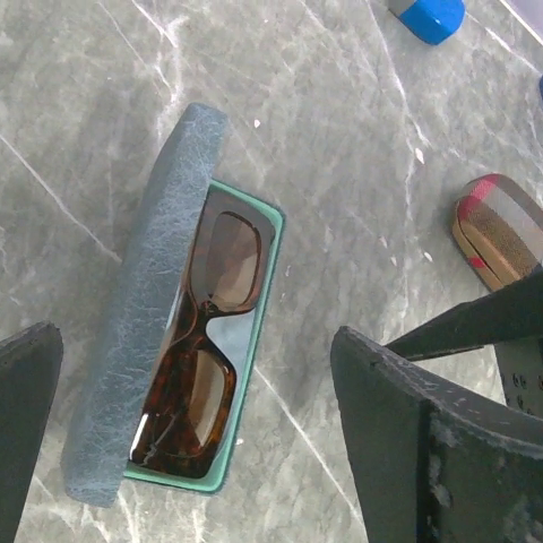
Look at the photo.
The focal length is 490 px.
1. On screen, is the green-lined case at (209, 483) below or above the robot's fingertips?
In the image, the green-lined case at (209, 483) is below the robot's fingertips.
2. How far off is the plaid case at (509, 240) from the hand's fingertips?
Around 281 mm, I'd say.
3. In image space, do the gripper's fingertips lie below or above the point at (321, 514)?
The gripper's fingertips appear above the point at (321, 514) in the image.
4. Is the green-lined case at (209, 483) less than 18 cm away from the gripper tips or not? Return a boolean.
True
